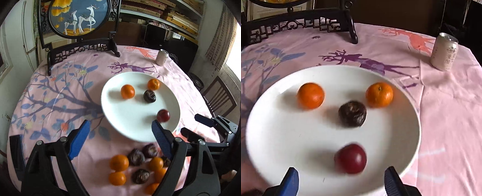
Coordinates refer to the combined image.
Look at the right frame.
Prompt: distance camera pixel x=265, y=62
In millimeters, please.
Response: Estimated at 408 mm.

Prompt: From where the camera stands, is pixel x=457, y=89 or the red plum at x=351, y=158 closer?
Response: I'd say the red plum at x=351, y=158.

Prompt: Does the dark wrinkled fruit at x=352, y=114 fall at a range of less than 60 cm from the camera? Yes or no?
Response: yes

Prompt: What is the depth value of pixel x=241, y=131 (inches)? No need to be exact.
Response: It's about 10 in away.

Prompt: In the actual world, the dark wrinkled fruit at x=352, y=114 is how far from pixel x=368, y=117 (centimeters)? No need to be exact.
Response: That's roughly 4 cm.

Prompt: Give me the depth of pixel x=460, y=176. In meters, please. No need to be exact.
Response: 0.21 m from the camera.

